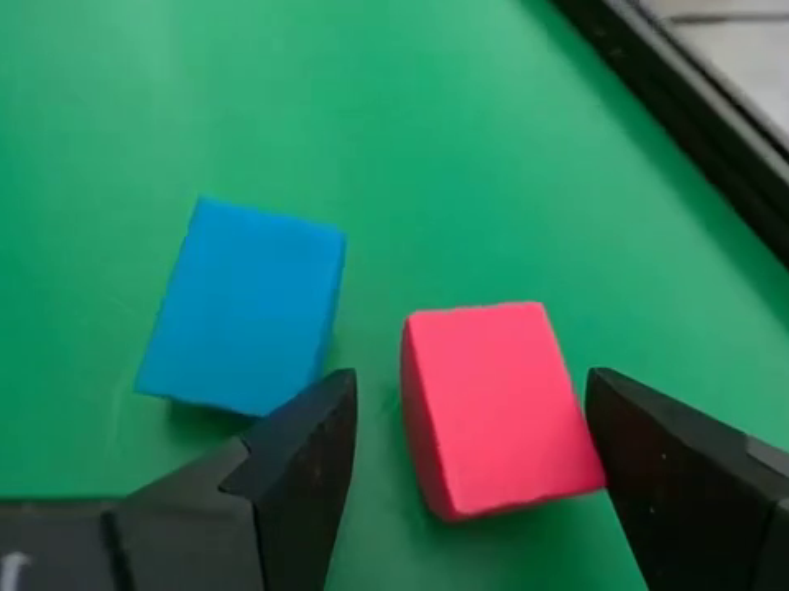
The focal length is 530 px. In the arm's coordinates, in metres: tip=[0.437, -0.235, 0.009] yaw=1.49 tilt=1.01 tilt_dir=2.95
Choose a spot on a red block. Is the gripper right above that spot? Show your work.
Red block: pixel (497, 407)
Going straight down, the gripper lands at: (470, 389)
Offset right in the picture ≈ 0.002 m
Offset up in the picture ≈ -0.009 m
Picture right, in the arm's axes = (cos(yaw), sin(yaw)) = (cos(1.49), sin(1.49)) = (0.081, 0.997)
Picture up, in the arm's axes = (-sin(yaw), cos(yaw)) = (-0.997, 0.081)
Move = offset right · picture right + offset up · picture up = 0.002 · (0.081, 0.997) + (-0.009) · (-0.997, 0.081) = (0.009, 0.001) m
New position = tip + move = (0.437, -0.235) + (0.009, 0.001) = (0.446, -0.234) m
Distance to move = √(0.009² + 0.001²) = 0.009 m
Lined up (within 0.02 m)? 0.009 < 0.02, so yes
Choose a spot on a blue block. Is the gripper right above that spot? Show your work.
Blue block: pixel (245, 307)
Going straight down, the gripper lands at: (470, 389)
Offset right in the picture ≈ -0.045 m
Offset up in the picture ≈ 0.007 m
Picture right, in the arm's axes = (cos(yaw), sin(yaw)) = (cos(1.49), sin(1.49)) = (0.081, 0.997)
Picture up, in the arm's axes = (-sin(yaw), cos(yaw)) = (-0.997, 0.081)
Move = offset right · picture right + offset up · picture up = -0.045 · (0.081, 0.997) + 0.007 · (-0.997, 0.081) = (-0.011, -0.044) m
New position = tip + move = (0.437, -0.235) + (-0.011, -0.044) = (0.426, -0.279) m
Distance to move = √((-0.011)² + (-0.044)²) = 0.045 m
Lined up (within 0.02 m)? 0.045 ≥ 0.02, so no
